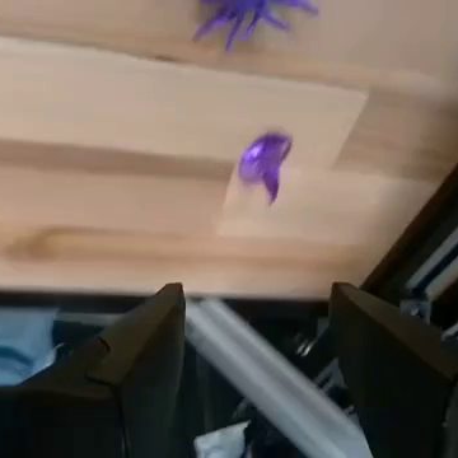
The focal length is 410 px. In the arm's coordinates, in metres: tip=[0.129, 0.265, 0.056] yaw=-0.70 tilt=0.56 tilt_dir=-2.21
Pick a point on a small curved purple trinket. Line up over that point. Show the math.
Small curved purple trinket: at (265, 153)
Going straight down, the gripper lands at: (248, 149)
Offset right in the image: about 0.006 m
Offset up in the image: about -0.002 m
Image right, in the arm's axes = (cos(yaw), sin(yaw)) = (cos(-0.70), sin(-0.70)) = (0.765, -0.644)
Image up, in the arm's axes = (-sin(yaw), cos(yaw)) = (0.644, 0.765)
Move = offset right * image right + offset up * image up = 0.006 * (0.765, -0.644) + (-0.002) * (0.644, 0.765) = (0.003, -0.005) m
Target = tip + move = (0.129, 0.265) + (0.003, -0.005) = (0.132, 0.260) m
Distance to move = sqrt(0.003^2 + (-0.005)^2) = 0.006 m
Already lined up (within 0.02 m)? 0.006 < 0.02, so yes
